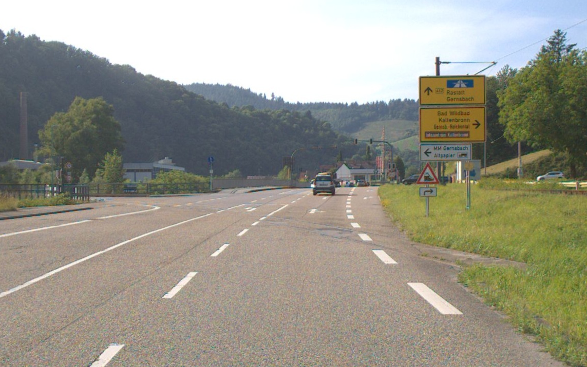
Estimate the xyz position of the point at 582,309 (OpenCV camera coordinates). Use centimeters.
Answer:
(285, 119, 818)

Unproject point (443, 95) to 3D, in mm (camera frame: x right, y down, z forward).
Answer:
(5261, -2940, 28951)

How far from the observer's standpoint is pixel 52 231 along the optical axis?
65.9ft

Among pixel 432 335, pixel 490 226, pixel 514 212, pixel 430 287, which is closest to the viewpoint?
pixel 432 335

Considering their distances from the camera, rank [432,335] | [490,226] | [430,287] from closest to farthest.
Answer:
[432,335]
[430,287]
[490,226]

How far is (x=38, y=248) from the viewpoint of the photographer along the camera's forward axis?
15900 mm

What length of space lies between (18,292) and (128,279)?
72.6 inches

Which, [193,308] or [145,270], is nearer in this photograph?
[193,308]

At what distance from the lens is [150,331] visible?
7787mm

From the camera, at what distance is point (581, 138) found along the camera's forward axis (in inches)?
3061

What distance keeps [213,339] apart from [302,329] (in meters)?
0.96

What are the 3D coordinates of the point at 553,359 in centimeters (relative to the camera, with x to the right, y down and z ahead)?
(219, 141, 698)

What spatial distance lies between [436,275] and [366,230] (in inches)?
399

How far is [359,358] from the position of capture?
6785 mm

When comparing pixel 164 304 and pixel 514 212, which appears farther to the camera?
pixel 514 212

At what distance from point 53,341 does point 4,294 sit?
9.63 ft

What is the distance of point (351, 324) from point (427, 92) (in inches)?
846

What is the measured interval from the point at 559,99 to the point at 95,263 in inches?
2761

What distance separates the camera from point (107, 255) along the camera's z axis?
48.5 ft

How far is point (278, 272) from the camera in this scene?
12703 mm

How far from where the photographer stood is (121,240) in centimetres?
1816

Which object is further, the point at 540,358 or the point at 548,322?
the point at 548,322

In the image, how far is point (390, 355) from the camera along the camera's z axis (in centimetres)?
700
